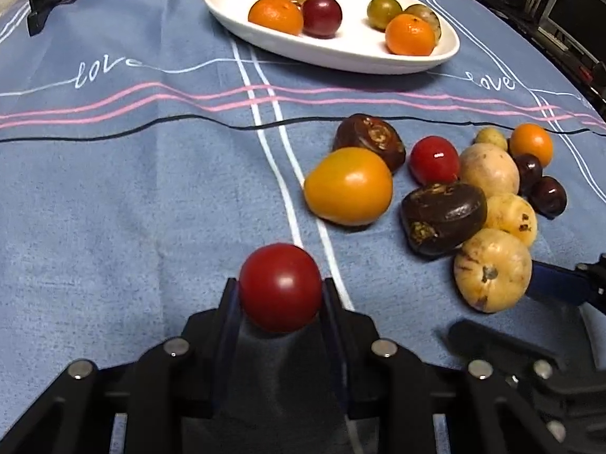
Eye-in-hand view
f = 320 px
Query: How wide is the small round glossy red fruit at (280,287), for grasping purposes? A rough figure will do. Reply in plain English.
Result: The small round glossy red fruit at (280,287) has a width of 3 centimetres.
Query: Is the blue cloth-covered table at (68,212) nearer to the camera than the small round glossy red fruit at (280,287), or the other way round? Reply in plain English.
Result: Of the small round glossy red fruit at (280,287) and the blue cloth-covered table at (68,212), the lower depth value goes to the small round glossy red fruit.
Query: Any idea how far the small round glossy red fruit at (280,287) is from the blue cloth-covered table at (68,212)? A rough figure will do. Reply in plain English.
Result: Going straight from the small round glossy red fruit at (280,287) to the blue cloth-covered table at (68,212) covers 12 centimetres.
